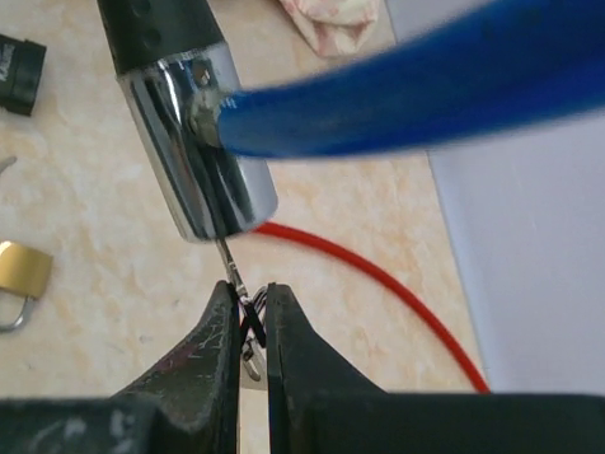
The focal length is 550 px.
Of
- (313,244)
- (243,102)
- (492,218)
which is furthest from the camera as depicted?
(492,218)

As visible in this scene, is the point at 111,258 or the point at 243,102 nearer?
the point at 243,102

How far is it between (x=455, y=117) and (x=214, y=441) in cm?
4.8

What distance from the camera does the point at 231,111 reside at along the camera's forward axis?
0.104 m

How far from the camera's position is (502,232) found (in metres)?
0.654

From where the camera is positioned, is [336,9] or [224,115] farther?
[336,9]

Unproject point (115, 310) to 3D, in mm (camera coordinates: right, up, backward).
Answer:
(-137, -61, -395)

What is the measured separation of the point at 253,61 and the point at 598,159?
37.1 cm

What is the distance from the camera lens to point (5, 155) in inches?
15.13

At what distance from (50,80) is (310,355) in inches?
16.19

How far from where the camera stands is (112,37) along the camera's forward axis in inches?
4.25

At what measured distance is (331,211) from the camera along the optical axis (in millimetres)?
566

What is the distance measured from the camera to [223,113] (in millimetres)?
105

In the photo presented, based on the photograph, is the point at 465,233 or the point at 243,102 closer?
the point at 243,102

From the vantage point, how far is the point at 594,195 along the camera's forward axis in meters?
0.578

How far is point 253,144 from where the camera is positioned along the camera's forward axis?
0.101 metres

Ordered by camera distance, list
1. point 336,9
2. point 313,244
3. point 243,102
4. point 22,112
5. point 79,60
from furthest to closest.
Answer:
point 336,9 → point 313,244 → point 79,60 → point 22,112 → point 243,102

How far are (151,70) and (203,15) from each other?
0.052 feet

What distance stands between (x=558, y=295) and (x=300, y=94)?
23.05 inches

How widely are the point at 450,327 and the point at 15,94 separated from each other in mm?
483

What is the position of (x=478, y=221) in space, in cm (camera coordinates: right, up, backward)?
(21.3, 0.6, -67.8)

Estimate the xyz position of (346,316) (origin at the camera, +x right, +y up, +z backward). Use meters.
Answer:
(0.041, -0.085, -0.529)

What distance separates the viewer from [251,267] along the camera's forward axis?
48.1 centimetres
